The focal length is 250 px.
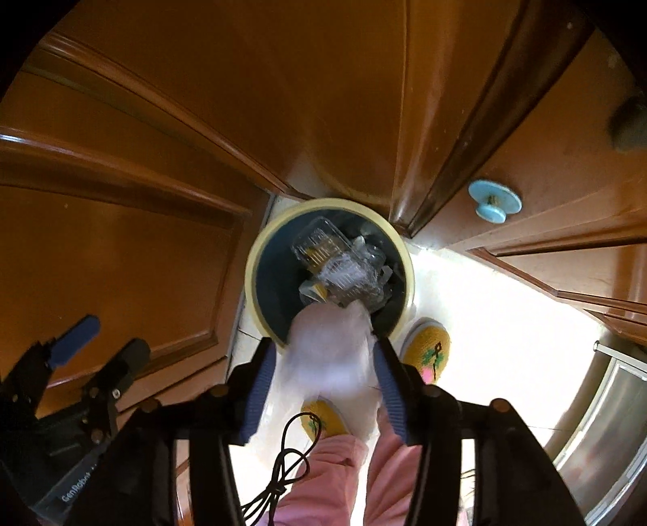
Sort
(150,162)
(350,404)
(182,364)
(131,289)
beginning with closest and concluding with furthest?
(150,162)
(131,289)
(182,364)
(350,404)

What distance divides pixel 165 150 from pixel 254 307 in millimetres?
251

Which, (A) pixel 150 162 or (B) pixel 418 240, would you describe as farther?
(B) pixel 418 240

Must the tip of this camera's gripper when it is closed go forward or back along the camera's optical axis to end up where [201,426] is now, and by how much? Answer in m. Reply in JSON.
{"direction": "back", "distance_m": 0.074}

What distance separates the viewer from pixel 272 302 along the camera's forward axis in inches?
15.78

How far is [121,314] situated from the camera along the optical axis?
0.242 meters

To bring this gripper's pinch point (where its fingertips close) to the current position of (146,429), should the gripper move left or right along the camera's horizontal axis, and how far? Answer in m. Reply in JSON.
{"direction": "left", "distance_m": 0.056}

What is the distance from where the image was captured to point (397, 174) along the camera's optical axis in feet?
0.580

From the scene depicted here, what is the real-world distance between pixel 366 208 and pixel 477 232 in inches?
6.07

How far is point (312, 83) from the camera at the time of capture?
0.309 ft

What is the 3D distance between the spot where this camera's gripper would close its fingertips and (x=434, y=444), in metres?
0.084

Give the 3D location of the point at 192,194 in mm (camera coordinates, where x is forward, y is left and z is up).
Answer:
(312, 194, 123)

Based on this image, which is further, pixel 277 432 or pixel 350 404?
pixel 277 432

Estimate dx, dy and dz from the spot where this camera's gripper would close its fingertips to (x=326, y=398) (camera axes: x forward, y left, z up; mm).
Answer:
(426, -3, -258)

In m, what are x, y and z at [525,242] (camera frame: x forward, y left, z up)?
(0.225, -0.242, 0.042)

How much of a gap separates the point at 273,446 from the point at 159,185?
0.722 metres

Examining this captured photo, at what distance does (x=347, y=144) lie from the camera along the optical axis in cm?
15.8

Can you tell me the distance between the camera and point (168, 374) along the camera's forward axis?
0.340 metres

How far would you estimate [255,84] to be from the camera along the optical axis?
0.346 ft

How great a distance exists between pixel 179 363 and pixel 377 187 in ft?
1.362

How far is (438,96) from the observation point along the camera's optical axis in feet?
0.235

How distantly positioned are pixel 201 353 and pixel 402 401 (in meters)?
0.461

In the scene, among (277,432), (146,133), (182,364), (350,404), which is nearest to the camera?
(146,133)

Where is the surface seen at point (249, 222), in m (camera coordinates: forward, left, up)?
(0.485, 0.156, 0.115)

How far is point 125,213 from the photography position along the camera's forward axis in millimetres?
213

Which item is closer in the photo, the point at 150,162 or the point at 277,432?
the point at 150,162

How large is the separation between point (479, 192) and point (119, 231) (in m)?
0.345
